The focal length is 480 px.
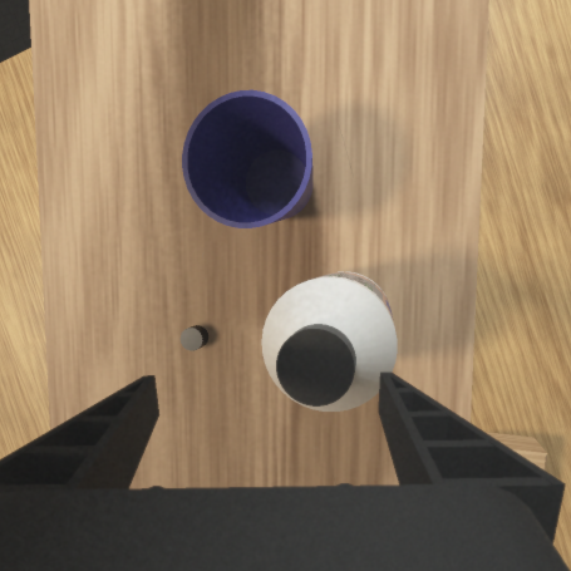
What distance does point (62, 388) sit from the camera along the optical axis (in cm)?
37.2

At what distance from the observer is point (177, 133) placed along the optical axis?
0.342 meters

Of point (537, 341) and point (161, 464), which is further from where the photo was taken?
point (161, 464)

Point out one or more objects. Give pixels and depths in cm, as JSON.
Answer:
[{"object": "bottle", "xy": [325, 349], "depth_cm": 17.7}, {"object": "cap", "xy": [193, 338], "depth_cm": 33.5}, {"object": "cup", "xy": [249, 160], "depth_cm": 32.2}]

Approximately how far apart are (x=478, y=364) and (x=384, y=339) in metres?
0.135

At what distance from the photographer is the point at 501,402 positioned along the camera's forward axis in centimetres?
31.0

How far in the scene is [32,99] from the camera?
1.195 feet

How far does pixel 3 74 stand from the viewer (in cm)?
36.8

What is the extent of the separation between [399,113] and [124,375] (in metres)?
0.271

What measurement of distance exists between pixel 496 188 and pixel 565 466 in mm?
186

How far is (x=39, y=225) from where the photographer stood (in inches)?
14.54

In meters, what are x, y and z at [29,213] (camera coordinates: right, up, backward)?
(-0.196, 0.054, -0.370)

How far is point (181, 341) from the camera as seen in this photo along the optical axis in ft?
1.105

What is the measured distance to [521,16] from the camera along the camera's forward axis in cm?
29.6

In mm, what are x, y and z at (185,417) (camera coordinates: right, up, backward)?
(-75, -99, -353)

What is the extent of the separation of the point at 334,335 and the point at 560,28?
0.840 ft
